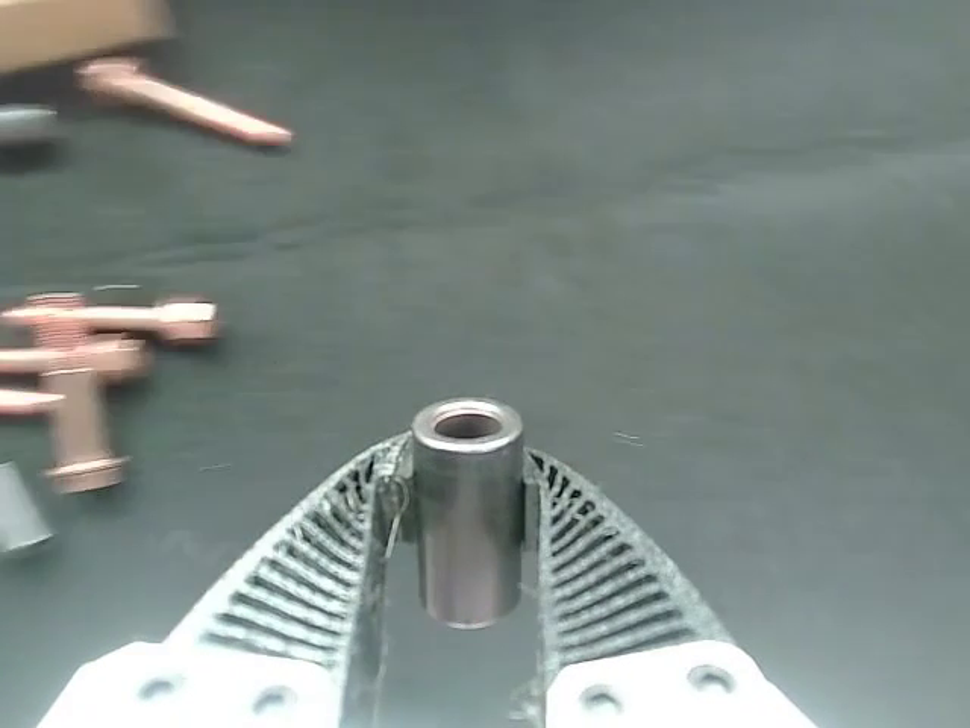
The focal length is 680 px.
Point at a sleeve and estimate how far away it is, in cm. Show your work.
Pixel: (469, 530)
Opposite edges: (416, 514), (524, 511)
Size in the image = sqrt((524 - 416)^2 + (514 - 511)^2) = 108 px
Actual size ≈ 1.9 cm
Depth = focal length * actual size / size in the image = 680 * 1.9 / 108 = 12.0 cm
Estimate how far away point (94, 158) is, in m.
0.307
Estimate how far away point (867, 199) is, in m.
0.308
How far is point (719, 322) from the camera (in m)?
0.296
